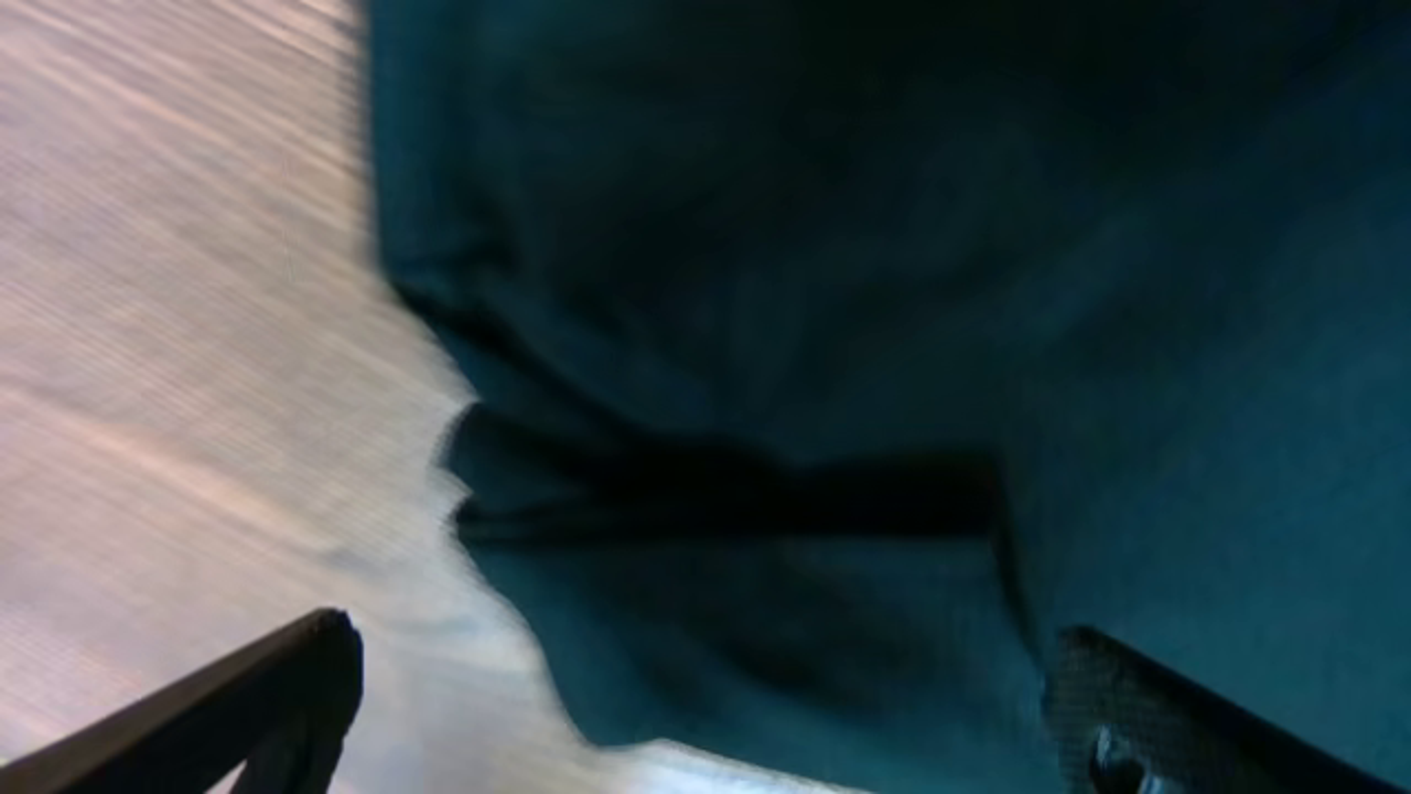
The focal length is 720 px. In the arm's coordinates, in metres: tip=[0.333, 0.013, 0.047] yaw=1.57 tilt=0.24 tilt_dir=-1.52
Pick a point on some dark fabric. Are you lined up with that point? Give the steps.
Dark fabric: at (854, 265)
Going straight down, the gripper lands at: (770, 449)
Offset right in the image ≈ 0.013 m
Offset up in the image ≈ 0.039 m
Image right, in the arm's axes = (cos(yaw), sin(yaw)) = (cos(1.57), sin(1.57)) = (0.001, 1.000)
Image up, in the arm's axes = (-sin(yaw), cos(yaw)) = (-1.000, 0.001)
Move = offset right × image right + offset up × image up = 0.013 × (0.001, 1.000) + 0.039 × (-1.000, 0.001) = (-0.039, 0.013) m
Goal = tip + move = (0.333, 0.013) + (-0.039, 0.013) = (0.294, 0.026) m
Distance to move = √((-0.039)² + 0.013²) = 0.041 m
Lined up (within 0.02 m)? 0.041 ≥ 0.02, so no
